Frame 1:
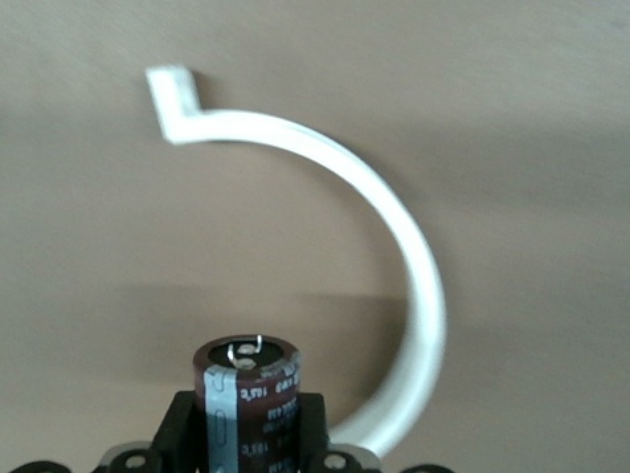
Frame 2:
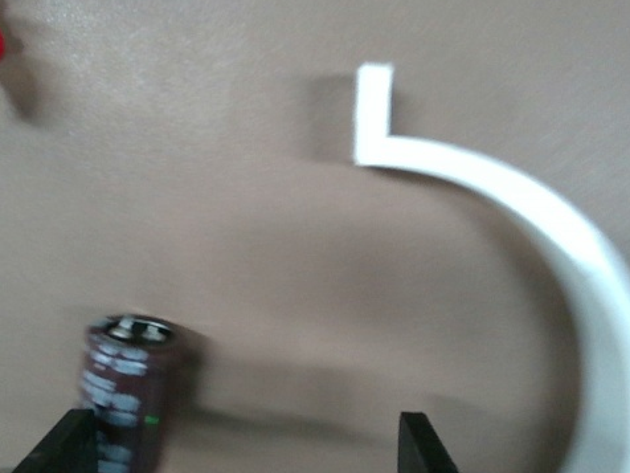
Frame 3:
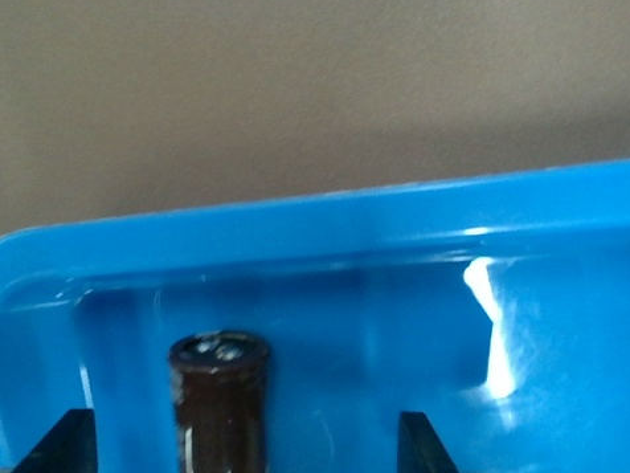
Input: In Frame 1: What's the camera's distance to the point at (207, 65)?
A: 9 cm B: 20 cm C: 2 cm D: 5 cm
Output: B
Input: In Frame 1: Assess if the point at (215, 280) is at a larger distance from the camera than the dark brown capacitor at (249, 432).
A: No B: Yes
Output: B
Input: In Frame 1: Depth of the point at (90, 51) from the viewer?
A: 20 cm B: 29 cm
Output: A
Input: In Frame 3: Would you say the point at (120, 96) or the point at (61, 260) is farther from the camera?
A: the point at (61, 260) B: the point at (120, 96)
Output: B
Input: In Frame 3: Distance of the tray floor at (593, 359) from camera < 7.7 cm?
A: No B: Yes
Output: A
